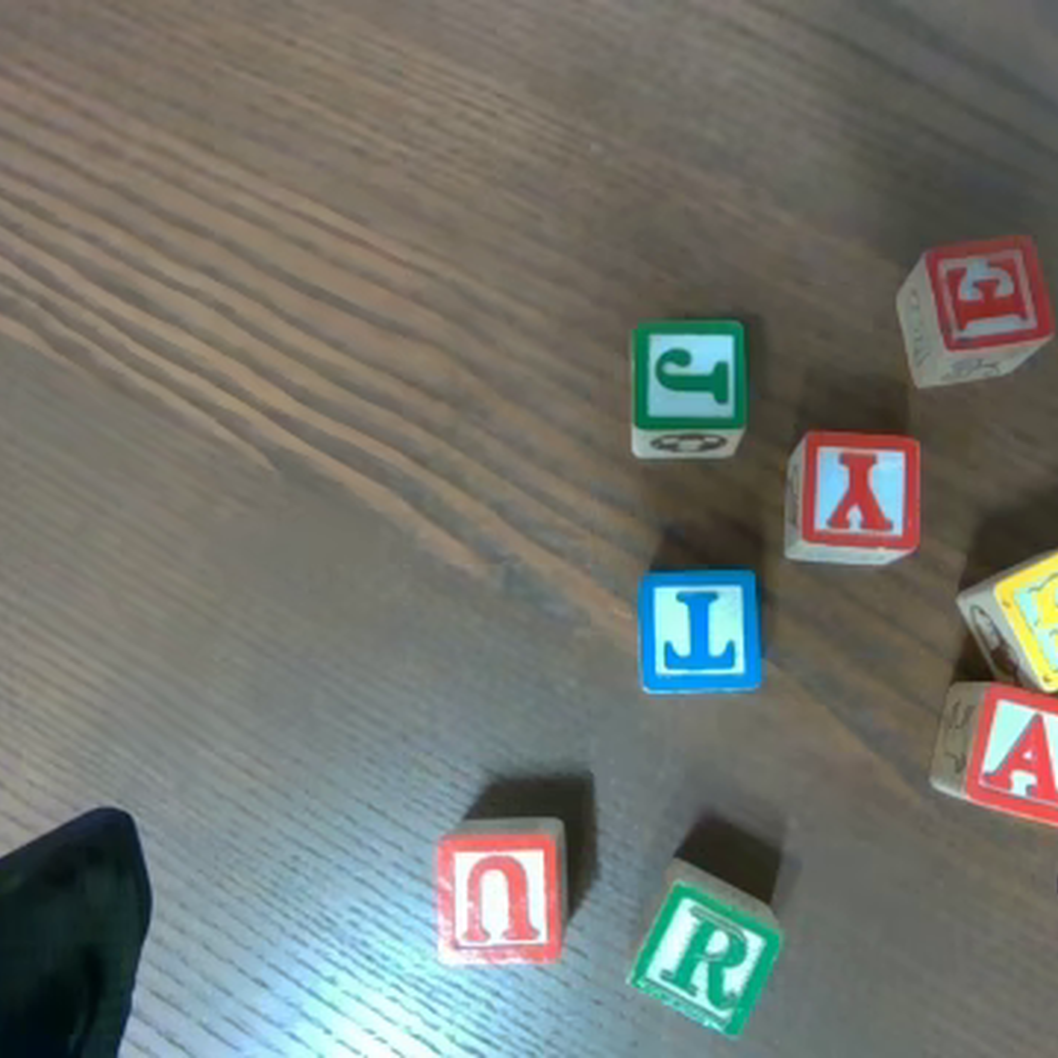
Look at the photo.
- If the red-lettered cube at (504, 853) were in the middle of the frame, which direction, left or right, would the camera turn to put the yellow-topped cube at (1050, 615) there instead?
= right
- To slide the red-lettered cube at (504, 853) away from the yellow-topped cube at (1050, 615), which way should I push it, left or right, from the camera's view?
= left
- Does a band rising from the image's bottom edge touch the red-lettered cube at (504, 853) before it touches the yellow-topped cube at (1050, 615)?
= yes
